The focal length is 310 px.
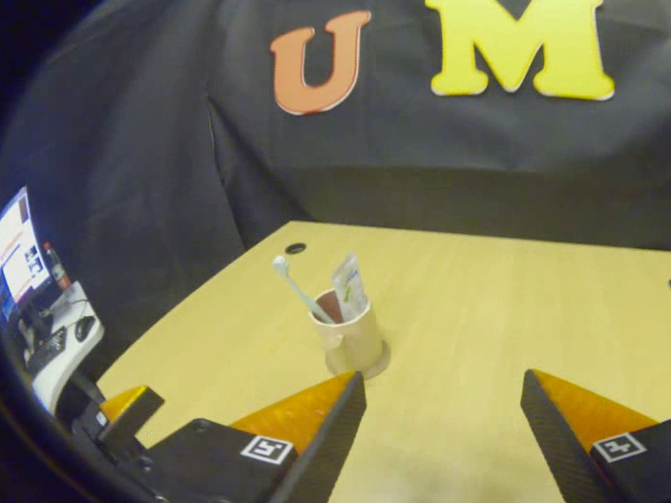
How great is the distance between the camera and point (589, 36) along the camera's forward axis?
0.249 m

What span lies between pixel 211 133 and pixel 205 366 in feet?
2.637

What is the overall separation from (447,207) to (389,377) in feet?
1.327

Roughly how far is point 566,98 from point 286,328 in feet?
2.224

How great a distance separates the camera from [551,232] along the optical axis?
503 millimetres

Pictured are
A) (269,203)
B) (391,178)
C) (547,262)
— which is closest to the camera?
(547,262)

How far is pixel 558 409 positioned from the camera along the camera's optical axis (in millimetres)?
80

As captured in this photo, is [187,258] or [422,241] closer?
[422,241]

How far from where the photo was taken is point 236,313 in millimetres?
617

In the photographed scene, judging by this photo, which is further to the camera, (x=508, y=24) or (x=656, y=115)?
(x=508, y=24)

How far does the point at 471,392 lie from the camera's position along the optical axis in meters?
0.325

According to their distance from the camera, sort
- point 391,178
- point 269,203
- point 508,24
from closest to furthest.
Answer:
point 508,24 < point 391,178 < point 269,203

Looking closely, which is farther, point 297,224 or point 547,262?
point 297,224

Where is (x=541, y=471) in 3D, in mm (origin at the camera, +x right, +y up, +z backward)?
(186, -280, -188)

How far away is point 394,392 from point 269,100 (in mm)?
808

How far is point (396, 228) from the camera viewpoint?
76.2cm

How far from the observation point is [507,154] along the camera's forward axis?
1.500 ft

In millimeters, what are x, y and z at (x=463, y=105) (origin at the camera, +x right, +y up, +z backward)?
(214, 312, -471)

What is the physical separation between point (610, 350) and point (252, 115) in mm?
1016

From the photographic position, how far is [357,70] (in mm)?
562

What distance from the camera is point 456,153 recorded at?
0.519 metres

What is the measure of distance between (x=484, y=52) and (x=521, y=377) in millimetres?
612

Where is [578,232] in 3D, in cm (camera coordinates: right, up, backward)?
(47.2, 4.4, -46.1)
